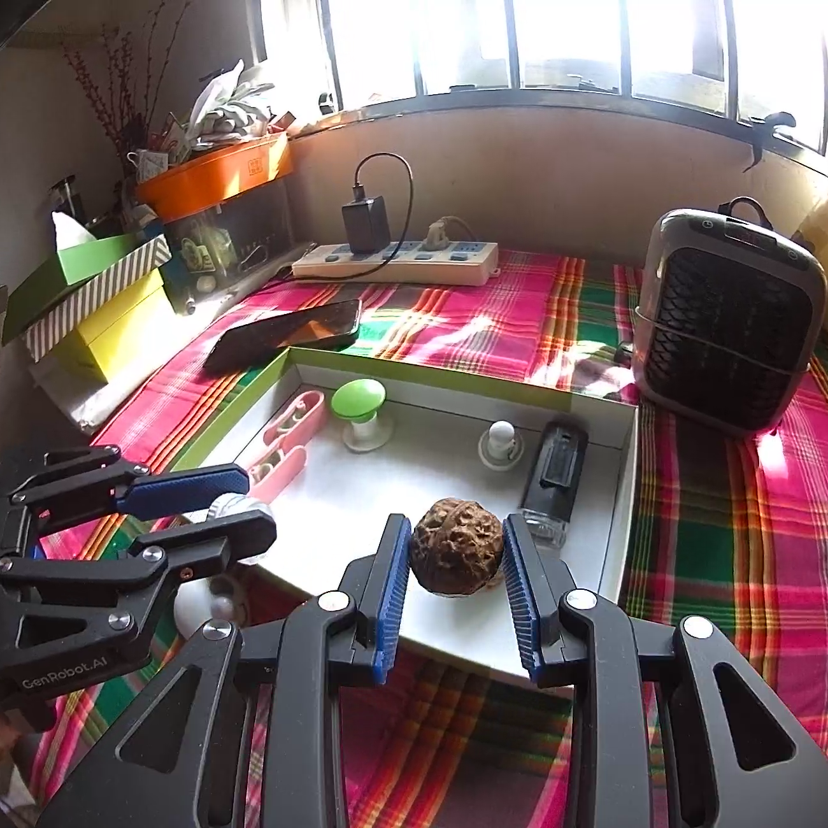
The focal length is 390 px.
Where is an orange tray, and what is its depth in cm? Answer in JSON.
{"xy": [205, 182], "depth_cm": 37.9}
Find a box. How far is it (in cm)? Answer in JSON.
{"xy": [130, 323], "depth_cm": 37.3}
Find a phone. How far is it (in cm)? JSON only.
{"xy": [248, 346], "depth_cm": 33.3}
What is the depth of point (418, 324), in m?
0.34
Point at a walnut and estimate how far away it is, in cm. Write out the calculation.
Pixel: (456, 547)
Edge pixels: (449, 595), (464, 500)
Size in pixels = √((464 - 449)² + (595 - 500)²) = 96 px
True size ≈ 2.8 cm
Depth = focal length × true size / size in pixels = 390 × 2.8 / 96 = 11.4 cm
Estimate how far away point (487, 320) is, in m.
0.34
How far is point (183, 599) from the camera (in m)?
0.14
